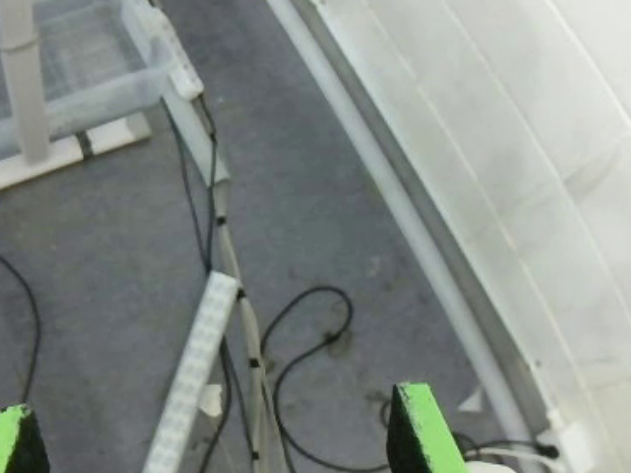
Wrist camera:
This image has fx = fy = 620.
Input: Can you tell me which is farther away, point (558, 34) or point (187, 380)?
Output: point (187, 380)
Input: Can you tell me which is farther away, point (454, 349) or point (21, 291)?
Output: point (454, 349)
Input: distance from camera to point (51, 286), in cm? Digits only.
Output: 114.5
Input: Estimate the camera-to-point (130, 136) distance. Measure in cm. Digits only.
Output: 128.0
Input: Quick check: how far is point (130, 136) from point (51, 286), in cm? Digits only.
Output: 36.4
